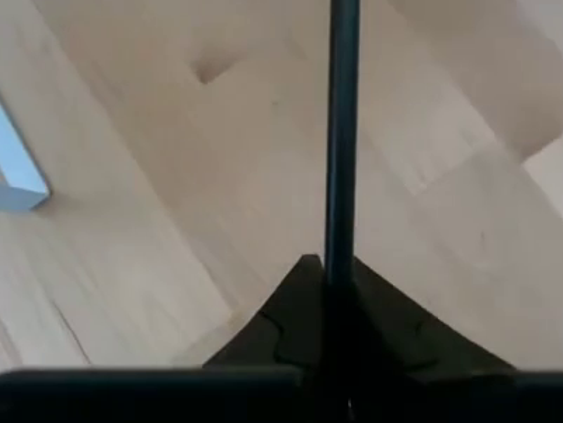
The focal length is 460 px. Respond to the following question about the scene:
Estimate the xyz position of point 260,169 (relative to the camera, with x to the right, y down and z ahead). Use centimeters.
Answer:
(-1.0, -1.9, 20.9)

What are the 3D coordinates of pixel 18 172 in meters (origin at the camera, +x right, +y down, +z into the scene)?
(-0.127, -0.019, 0.220)

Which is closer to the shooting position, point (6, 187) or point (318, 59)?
point (6, 187)

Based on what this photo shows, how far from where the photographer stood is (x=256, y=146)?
210mm

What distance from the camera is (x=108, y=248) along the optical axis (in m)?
0.213

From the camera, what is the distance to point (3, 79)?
22.7 centimetres

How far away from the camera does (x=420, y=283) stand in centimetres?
19.6

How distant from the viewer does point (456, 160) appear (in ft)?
0.653

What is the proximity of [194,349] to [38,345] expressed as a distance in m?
0.074

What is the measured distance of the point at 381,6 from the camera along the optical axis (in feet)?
0.686

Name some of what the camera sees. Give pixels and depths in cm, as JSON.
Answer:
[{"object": "thin black stem", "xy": [340, 103], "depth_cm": 8.7}]

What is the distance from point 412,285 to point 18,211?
0.588 ft

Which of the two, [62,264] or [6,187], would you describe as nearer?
[6,187]

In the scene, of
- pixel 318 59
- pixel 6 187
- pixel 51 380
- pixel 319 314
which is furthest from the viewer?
pixel 318 59

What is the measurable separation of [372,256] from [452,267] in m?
0.034

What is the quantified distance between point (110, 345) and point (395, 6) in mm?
204

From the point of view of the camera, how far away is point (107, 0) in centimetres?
22.4

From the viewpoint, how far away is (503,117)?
198mm
